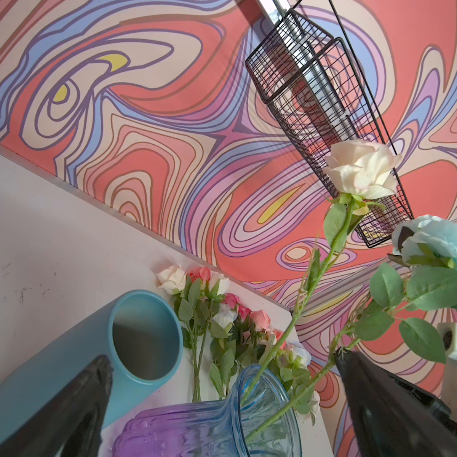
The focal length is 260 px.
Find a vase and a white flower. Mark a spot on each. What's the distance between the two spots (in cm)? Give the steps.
Vase: pixel (205, 429), depth ≈ 26.0 cm
White flower: pixel (362, 162), depth ≈ 24.5 cm
Difference in the image plane ≈ 29.4 cm
Depth difference = 26.0 − 24.5 = 1.5 cm
Total distance = √(difference in the image plane² + depth difference²) = √(29.4² + 1.5²) = 29.4 cm
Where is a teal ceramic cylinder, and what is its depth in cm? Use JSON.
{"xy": [131, 330], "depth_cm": 24.2}
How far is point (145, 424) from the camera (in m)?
0.312
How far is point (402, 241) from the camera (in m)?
0.263
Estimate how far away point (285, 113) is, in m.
0.496
